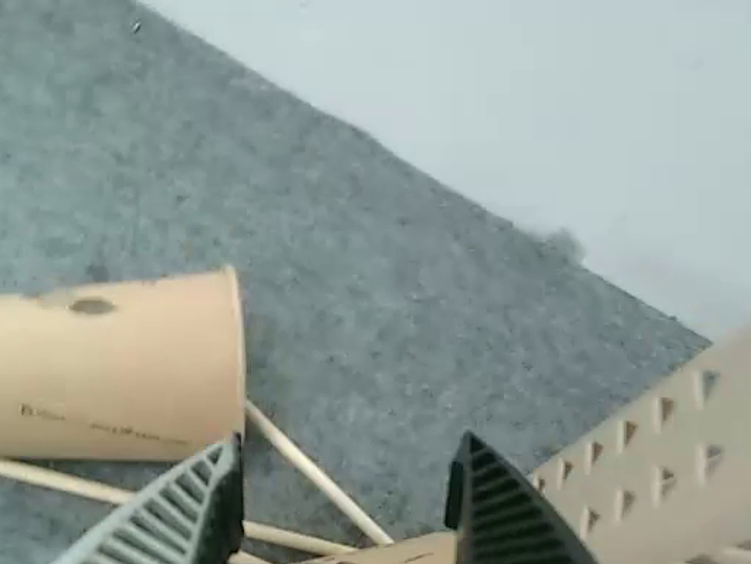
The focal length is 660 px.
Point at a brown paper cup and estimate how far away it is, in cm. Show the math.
Pixel: (120, 371)
Endpoints: (90, 286), (111, 458)
Apparent span = sqrt((111 - 90)^2 + (458 - 286)^2) = 173 px
Real span: about 5.7 cm
Distance from the camera = focal length * real span / apparent span = 660 * 5.7 / 173 = 21.7 cm
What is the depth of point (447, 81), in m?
0.396
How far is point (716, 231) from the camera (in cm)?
41.2
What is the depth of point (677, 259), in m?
0.433
